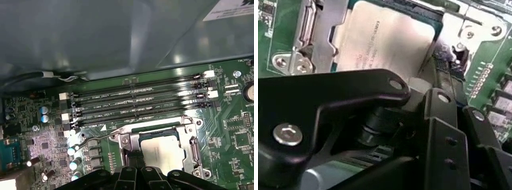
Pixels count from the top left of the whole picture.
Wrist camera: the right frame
Q1. Which has the larger distance to the camera, point (488, 183) or the silvery cpu cover at (312, 15)?
A1. The silvery cpu cover at (312, 15).

Q2. Which has the larger distance to the camera, point (389, 99) or point (428, 178)?
A2. Point (389, 99).

Q3. Which has the larger distance to the camera, point (353, 41) or point (351, 84)?
A3. Point (353, 41).

Q4. Estimate depth: point (365, 139). (in inches)
A4. 4.3 in.

Q5. what depth is point (400, 134) at
(in inches)
A5. 4.4 in.

Q6. I'd like to know the distance between the silvery cpu cover at (312, 15) and point (428, 178). (in inches)
A6. 4.1 in.

